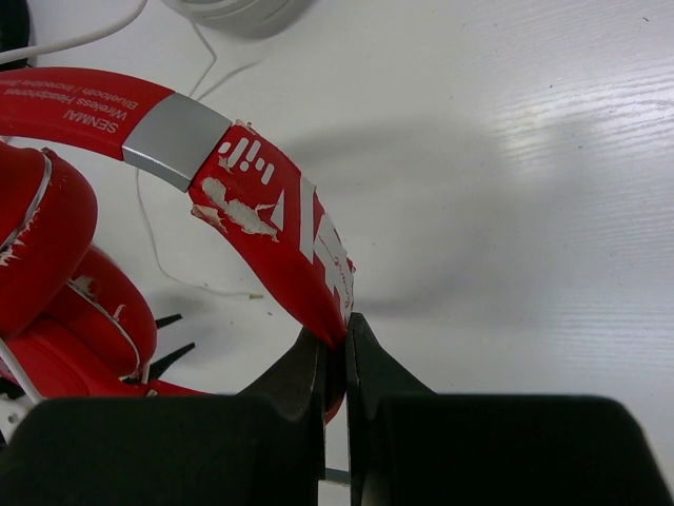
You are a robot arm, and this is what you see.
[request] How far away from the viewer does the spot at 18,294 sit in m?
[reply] Judging by eye, the spot at 18,294 is 0.127 meters from the camera.
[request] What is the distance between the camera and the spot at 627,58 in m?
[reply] The depth at the spot at 627,58 is 0.246 meters.
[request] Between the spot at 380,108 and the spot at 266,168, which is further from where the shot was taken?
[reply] Between the spot at 266,168 and the spot at 380,108, the one lying at greater depth is the spot at 380,108.
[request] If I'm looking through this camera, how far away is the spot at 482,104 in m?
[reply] The distance from the camera to the spot at 482,104 comes out to 0.288 meters.
